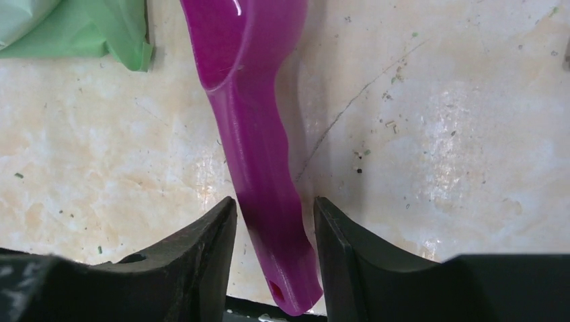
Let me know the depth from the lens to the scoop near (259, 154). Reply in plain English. Looking through the camera, the scoop near (259, 154) is about 12.5 centimetres away.
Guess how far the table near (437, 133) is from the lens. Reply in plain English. The table near (437, 133) lies at roughly 13.4 centimetres from the camera.
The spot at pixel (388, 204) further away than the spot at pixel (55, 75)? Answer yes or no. no
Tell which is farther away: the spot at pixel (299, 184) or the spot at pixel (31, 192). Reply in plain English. Of the spot at pixel (299, 184) and the spot at pixel (31, 192), the one sitting further away is the spot at pixel (31, 192).
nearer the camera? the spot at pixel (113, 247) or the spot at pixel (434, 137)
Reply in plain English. In the comparison between the spot at pixel (113, 247) and the spot at pixel (434, 137), the closer to the camera is the spot at pixel (434, 137).
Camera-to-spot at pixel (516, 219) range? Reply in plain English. The spot at pixel (516, 219) is at a depth of 13.1 centimetres.
